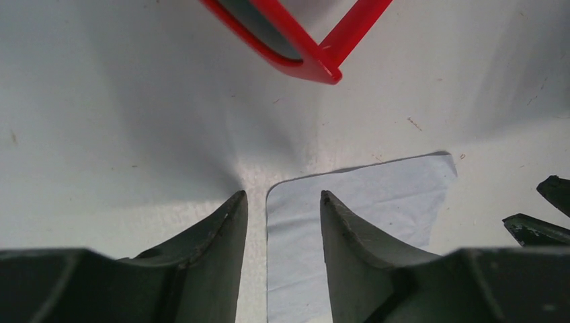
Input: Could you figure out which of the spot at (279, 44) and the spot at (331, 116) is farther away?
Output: the spot at (331, 116)
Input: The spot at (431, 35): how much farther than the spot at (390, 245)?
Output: roughly 6.6 cm
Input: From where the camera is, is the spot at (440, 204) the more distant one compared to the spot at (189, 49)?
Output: yes
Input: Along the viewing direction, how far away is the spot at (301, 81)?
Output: roughly 13.3 cm
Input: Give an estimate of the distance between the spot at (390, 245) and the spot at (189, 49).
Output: roughly 9.9 cm
